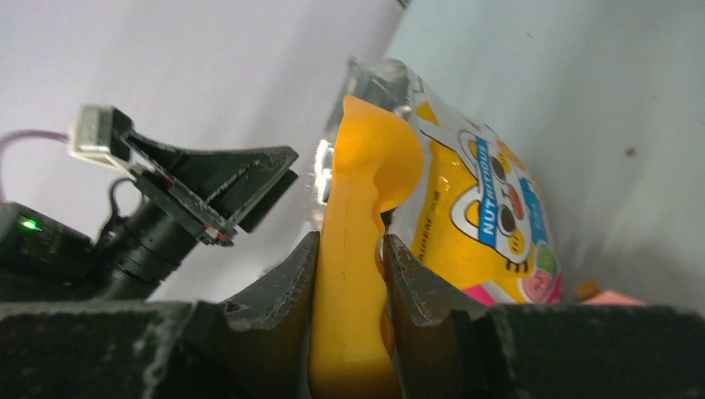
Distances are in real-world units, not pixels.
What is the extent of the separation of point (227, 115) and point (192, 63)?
0.106m

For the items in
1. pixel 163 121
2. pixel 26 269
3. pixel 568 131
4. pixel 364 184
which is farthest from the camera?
pixel 163 121

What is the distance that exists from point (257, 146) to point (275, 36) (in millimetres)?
222

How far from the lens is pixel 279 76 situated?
73.2 cm

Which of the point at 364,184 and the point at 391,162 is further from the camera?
the point at 391,162

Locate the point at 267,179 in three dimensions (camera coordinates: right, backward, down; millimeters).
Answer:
(-70, -285, -17)

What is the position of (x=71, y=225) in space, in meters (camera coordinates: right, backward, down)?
(-0.467, -0.582, 0.041)

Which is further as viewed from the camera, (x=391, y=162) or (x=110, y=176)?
(x=110, y=176)

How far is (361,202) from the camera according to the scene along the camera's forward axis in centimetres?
14.9

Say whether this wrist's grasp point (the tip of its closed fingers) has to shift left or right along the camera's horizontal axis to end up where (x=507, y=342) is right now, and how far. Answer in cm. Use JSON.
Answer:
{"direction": "right", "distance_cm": 1.8}

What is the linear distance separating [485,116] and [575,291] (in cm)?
29.6

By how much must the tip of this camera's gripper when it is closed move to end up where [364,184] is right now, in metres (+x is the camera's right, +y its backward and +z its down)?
(0.005, -0.011, -0.024)

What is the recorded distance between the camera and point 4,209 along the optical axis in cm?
23.4

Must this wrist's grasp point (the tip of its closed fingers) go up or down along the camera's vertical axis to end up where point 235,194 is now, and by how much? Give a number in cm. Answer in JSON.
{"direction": "up", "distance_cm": 2.2}

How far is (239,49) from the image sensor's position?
66.9 centimetres

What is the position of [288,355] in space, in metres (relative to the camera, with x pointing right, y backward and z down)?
(-0.015, -0.081, 0.035)

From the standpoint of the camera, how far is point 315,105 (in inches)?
31.48

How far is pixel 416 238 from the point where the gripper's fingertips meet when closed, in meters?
0.114

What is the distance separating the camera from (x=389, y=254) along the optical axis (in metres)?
0.120

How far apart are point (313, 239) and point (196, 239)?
0.209 metres

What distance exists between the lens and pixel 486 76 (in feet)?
1.977

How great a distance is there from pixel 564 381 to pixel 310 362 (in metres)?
0.073

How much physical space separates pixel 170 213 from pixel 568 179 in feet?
1.500

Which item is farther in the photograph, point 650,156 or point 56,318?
point 650,156

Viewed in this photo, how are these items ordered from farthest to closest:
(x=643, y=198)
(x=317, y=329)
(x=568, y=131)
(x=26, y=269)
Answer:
(x=568, y=131)
(x=643, y=198)
(x=26, y=269)
(x=317, y=329)

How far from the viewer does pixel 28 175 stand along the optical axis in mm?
534

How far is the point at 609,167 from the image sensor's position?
1.411ft
